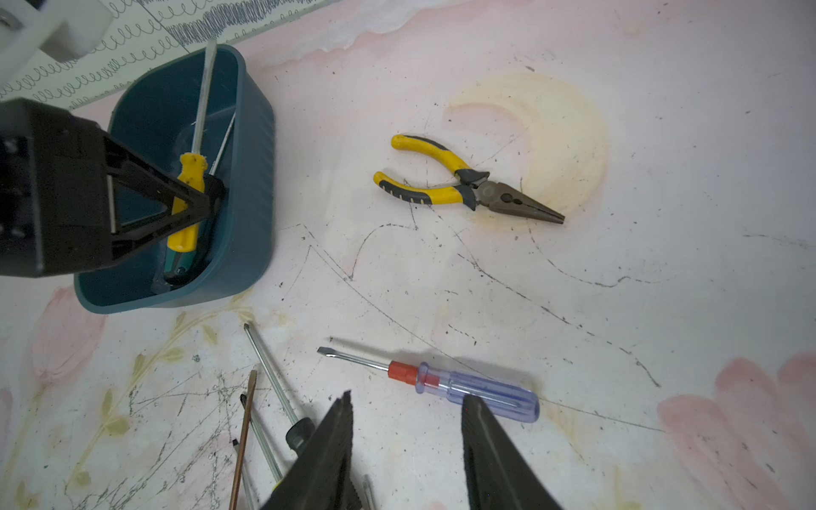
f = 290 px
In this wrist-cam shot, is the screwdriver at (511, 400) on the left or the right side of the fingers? right
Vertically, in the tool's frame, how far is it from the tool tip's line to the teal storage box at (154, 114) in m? 0.071 up
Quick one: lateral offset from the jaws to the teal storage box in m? 0.291 left
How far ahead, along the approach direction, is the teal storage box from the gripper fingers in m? 0.295
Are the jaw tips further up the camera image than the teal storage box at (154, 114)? no
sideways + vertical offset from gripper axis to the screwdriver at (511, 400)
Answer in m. 0.069 right and 0.078 down
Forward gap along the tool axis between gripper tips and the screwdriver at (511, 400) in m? 0.064
